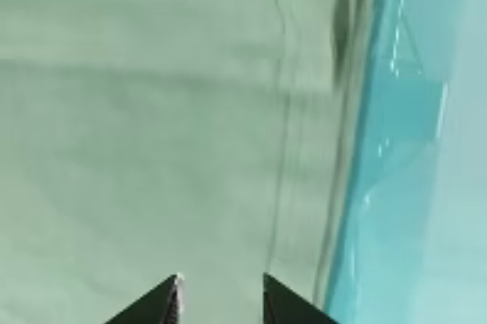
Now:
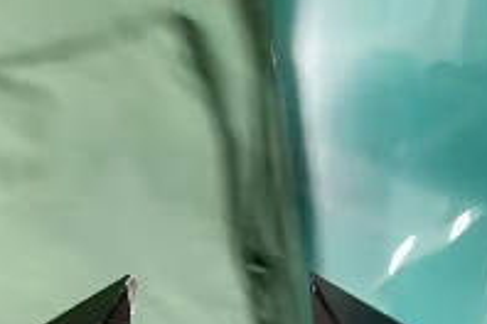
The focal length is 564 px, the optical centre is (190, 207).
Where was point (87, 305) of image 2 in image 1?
on the gripper
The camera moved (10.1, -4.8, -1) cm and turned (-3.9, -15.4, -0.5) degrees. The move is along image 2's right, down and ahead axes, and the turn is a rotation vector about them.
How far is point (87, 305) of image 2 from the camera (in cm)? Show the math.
Match in image 1: it moves with the camera, so can't triangulate
Estimated depth ≈ 14.4 cm
